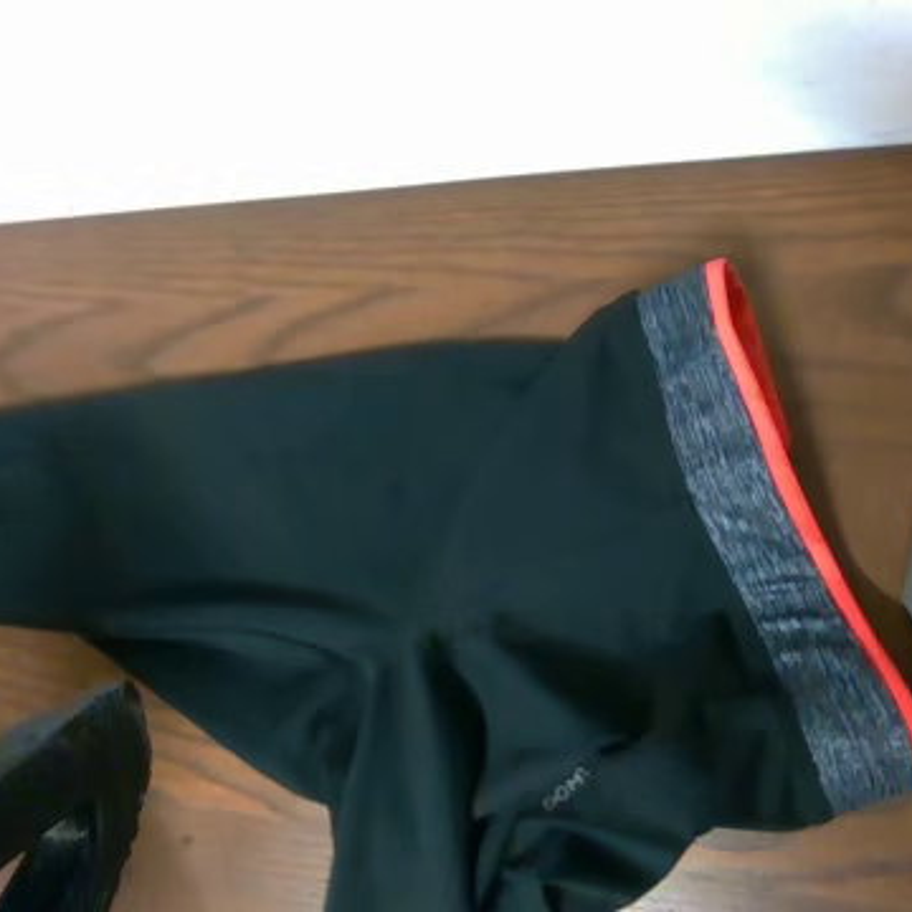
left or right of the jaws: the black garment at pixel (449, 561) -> left
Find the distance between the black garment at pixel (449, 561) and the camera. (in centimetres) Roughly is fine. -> about 42 cm
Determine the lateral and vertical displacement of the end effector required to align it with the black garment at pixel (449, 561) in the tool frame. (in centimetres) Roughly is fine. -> left 5 cm, down 16 cm
